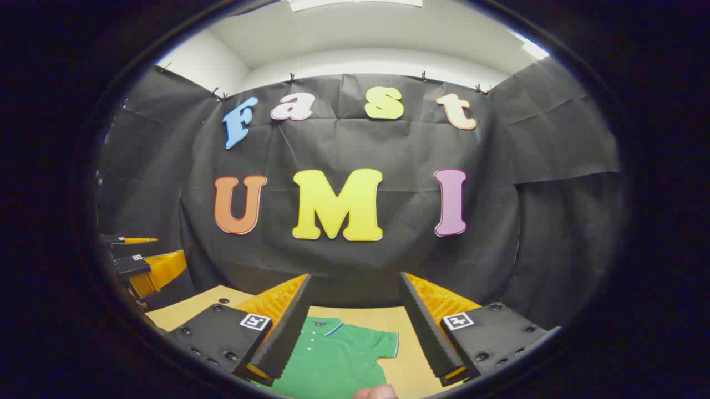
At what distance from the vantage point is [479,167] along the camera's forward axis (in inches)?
27.37

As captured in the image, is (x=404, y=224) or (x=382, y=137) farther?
(x=382, y=137)

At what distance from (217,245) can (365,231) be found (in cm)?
71.4

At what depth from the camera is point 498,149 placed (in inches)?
27.17

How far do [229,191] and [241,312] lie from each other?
83.2 centimetres

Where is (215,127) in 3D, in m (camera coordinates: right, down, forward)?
(-0.833, -0.515, 0.709)

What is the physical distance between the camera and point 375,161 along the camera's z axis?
72.9cm

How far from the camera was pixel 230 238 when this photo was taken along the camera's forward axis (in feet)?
2.14

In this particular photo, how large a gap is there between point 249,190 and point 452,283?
1.04 meters

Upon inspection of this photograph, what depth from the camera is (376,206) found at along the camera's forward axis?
69.4 cm

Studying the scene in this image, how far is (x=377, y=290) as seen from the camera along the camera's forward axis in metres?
0.66

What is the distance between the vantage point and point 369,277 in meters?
0.66

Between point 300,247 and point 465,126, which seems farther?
point 465,126

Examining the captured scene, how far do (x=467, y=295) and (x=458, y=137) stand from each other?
907mm

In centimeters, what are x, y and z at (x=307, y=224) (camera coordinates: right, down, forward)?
(-19.2, 8.9, 68.1)

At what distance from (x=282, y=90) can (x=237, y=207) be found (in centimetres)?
79.1

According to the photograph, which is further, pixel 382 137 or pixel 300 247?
pixel 382 137

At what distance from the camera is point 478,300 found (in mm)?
635

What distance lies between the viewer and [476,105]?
74.3cm

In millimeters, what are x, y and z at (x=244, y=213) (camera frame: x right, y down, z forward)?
(-490, 45, 675)

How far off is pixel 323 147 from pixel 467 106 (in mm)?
891
